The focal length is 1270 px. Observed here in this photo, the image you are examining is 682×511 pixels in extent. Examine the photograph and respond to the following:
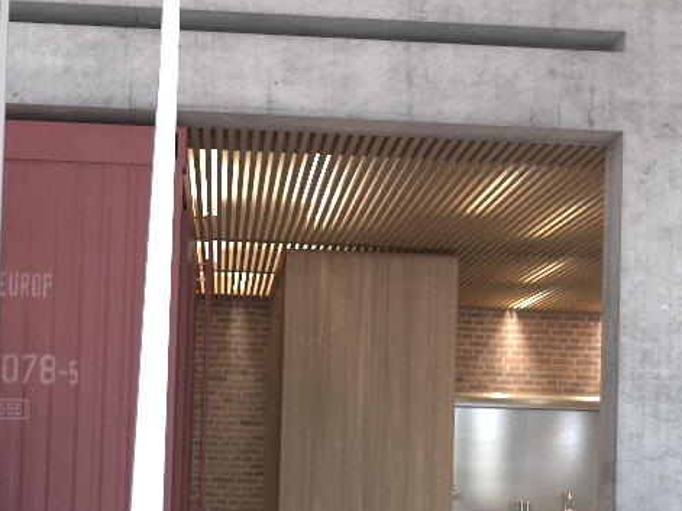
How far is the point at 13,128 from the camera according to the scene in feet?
23.0

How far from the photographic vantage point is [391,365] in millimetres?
10834

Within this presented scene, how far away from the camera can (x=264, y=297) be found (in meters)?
14.5

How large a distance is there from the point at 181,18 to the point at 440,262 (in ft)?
14.4

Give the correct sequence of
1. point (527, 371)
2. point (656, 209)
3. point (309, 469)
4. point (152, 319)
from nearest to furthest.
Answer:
point (152, 319) < point (656, 209) < point (309, 469) < point (527, 371)

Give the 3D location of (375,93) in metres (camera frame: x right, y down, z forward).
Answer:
(0.19, -0.87, 7.14)

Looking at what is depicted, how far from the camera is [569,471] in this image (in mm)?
14411

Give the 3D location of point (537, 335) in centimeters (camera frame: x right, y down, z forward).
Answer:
(232, 95, 1507)

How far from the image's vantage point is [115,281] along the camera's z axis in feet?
22.8

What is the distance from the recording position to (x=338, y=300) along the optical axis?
1088 cm

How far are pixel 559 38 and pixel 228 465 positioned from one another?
27.2 feet

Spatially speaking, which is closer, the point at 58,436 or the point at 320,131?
the point at 58,436

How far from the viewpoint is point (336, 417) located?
10.7 metres

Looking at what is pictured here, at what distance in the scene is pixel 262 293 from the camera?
1411 cm

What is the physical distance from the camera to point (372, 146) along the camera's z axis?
7702 millimetres

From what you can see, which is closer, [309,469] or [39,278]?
[39,278]

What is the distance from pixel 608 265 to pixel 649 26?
1.33 metres

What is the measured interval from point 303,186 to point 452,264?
2.62 meters

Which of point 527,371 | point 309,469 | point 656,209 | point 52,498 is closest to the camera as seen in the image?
point 52,498

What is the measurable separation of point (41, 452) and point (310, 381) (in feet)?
13.8

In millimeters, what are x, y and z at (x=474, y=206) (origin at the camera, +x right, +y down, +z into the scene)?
(960, -343, 9343)

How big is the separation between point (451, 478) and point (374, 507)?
704mm

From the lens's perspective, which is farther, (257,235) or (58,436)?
(257,235)
